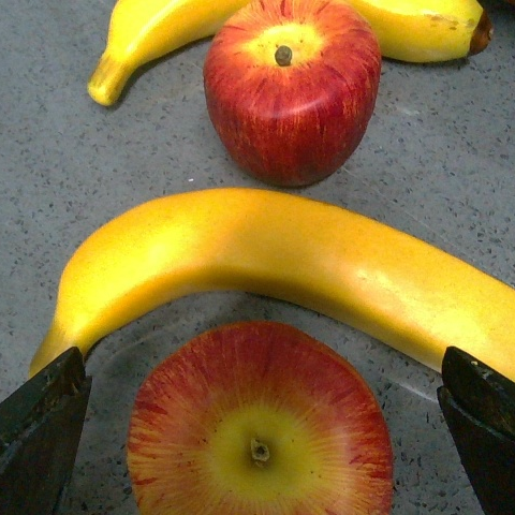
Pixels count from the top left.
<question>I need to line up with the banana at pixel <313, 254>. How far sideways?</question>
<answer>0.024 meters right.</answer>
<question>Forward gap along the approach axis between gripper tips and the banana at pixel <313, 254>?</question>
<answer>0.050 meters.</answer>
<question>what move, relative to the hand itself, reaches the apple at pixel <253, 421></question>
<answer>0.000 meters left, 0.012 meters down, 0.010 meters back.</answer>
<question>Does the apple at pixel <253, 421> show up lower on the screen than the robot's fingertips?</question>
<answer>Yes.</answer>
